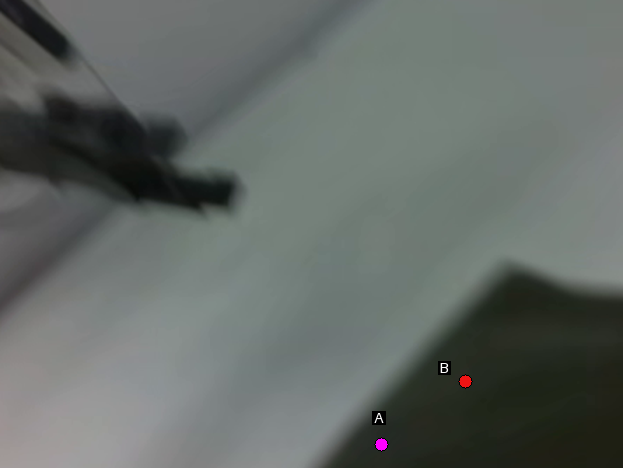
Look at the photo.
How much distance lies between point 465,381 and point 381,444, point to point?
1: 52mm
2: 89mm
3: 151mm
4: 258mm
1
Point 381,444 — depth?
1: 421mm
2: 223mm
1
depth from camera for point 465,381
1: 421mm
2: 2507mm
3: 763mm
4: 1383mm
1
